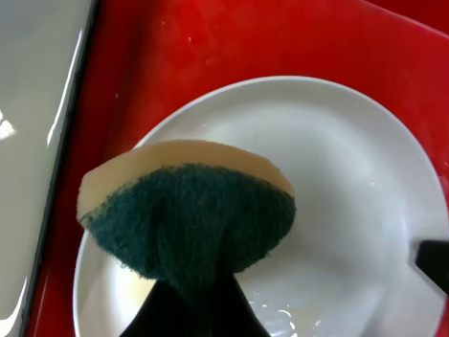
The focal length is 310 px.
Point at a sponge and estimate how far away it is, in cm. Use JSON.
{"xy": [186, 209], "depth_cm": 6.9}
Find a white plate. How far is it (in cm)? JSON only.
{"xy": [337, 284], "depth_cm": 17.2}
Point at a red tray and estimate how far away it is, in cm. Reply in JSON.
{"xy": [182, 43], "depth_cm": 14.2}
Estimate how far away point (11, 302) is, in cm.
13.5
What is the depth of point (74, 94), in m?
0.133
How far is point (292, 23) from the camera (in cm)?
15.3
